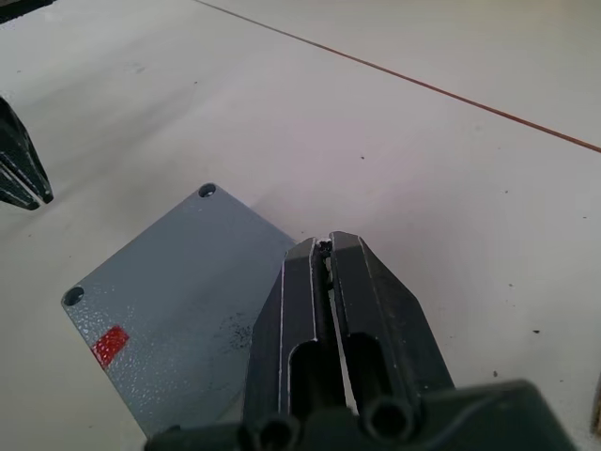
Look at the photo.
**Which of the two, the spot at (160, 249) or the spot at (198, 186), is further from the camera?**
spot at (198, 186)

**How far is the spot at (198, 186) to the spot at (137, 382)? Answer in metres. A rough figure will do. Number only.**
0.13

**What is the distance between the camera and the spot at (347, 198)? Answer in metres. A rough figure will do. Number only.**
0.19

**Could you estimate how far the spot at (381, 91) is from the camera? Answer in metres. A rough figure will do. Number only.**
0.25

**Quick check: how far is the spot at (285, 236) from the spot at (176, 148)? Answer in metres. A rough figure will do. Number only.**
0.14

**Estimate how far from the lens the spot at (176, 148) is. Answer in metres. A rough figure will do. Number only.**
0.23

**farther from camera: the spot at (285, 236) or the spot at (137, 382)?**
spot at (285, 236)

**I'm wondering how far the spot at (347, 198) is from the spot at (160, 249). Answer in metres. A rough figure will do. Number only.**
0.10

